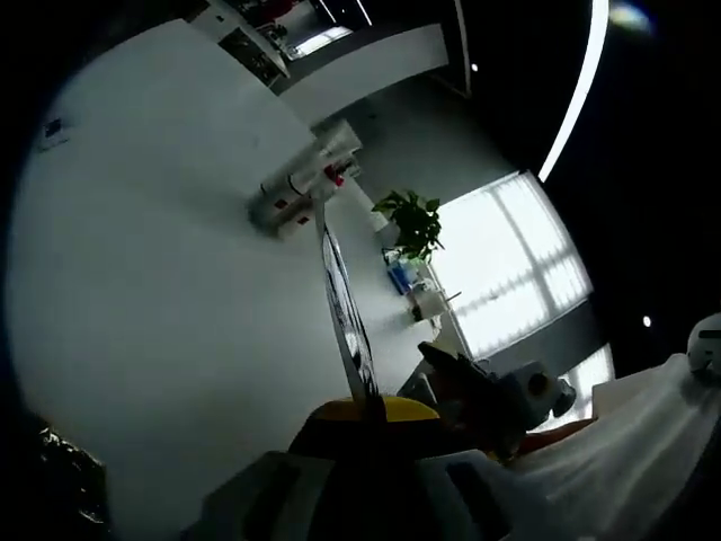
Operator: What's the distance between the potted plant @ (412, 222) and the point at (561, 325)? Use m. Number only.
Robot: 2.3
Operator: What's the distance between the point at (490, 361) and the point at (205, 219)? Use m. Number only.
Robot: 2.7
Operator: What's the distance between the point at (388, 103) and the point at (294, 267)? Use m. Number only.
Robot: 3.6
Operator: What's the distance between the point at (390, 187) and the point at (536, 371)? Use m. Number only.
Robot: 2.8
